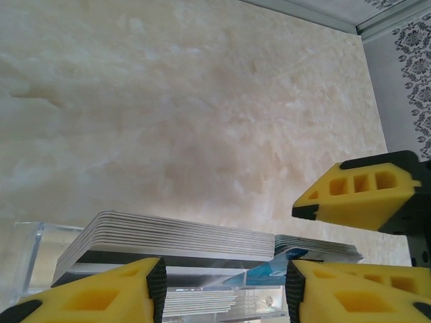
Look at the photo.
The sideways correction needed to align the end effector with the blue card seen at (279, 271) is 3.2 cm to the right.
